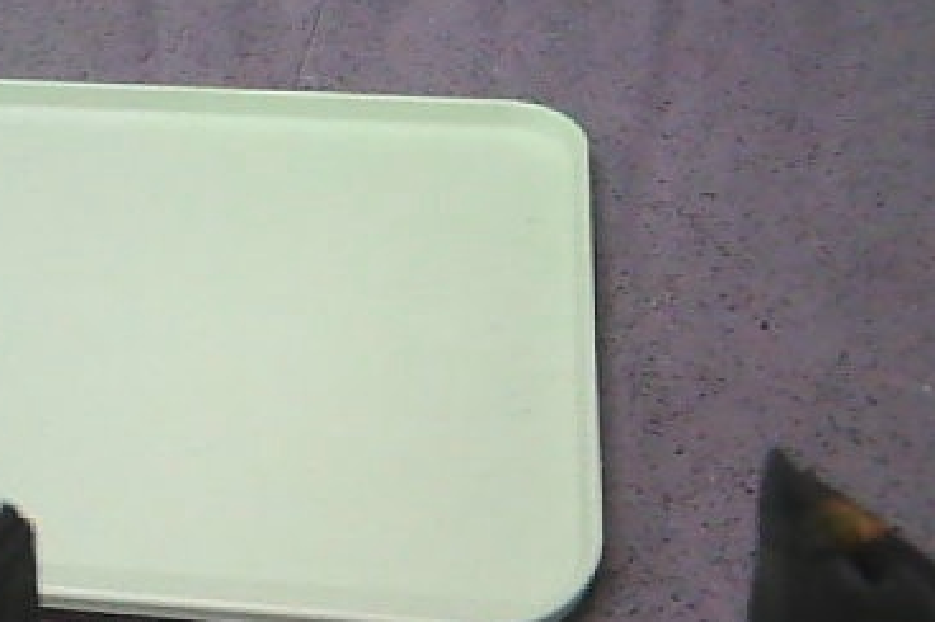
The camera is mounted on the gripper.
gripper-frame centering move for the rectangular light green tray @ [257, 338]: 3.9 centimeters left, then 10.5 centimeters down
